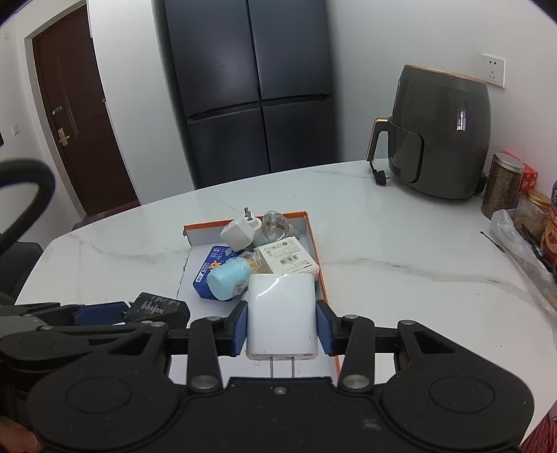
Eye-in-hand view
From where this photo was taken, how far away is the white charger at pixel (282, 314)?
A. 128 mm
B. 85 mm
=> A. 128 mm
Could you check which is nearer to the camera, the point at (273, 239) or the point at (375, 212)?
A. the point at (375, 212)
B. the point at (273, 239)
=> B. the point at (273, 239)
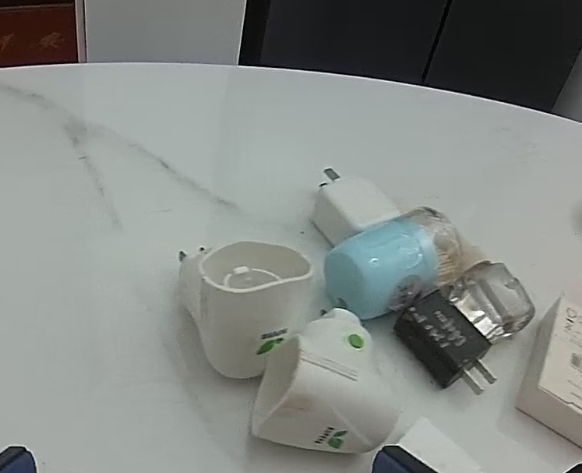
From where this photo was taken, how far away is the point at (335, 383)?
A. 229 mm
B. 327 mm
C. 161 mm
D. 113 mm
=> A. 229 mm
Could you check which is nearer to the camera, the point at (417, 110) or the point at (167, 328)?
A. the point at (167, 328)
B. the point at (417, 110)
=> A. the point at (167, 328)
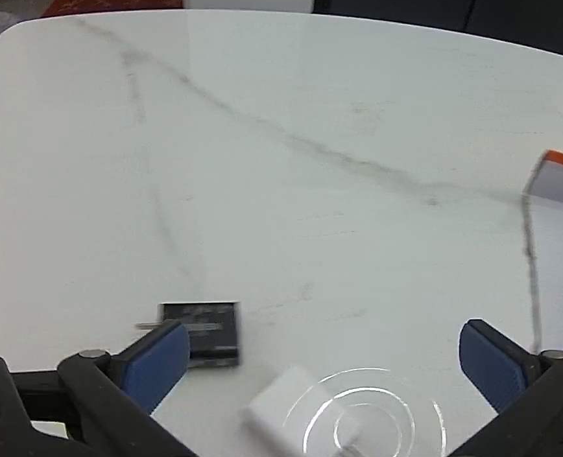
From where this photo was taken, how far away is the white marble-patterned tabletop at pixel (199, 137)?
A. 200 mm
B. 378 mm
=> B. 378 mm
